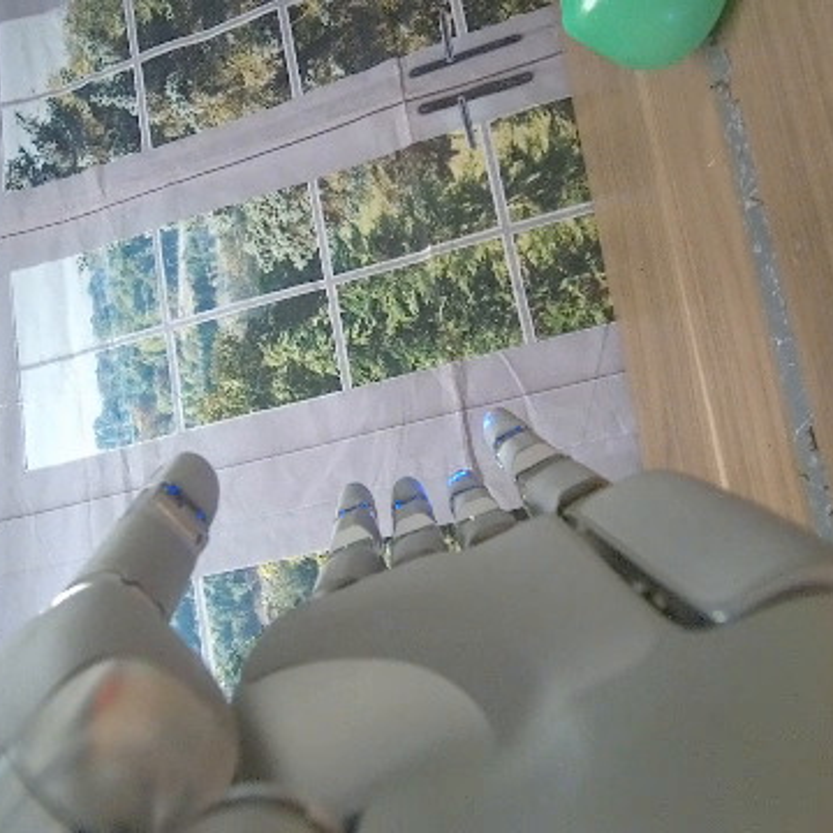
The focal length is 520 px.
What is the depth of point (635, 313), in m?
0.458
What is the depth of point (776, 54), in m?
0.225
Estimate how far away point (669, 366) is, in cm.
39.8
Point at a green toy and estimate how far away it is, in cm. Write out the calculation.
Pixel: (644, 33)
Opposite edges: (570, 34), (706, 34)
Span in the image = 706 - 570 = 136 px
Physical span ≈ 6.3 cm
Distance = focal length × physical span / span in the image = 520 × 6.3 / 136 = 24.1 cm
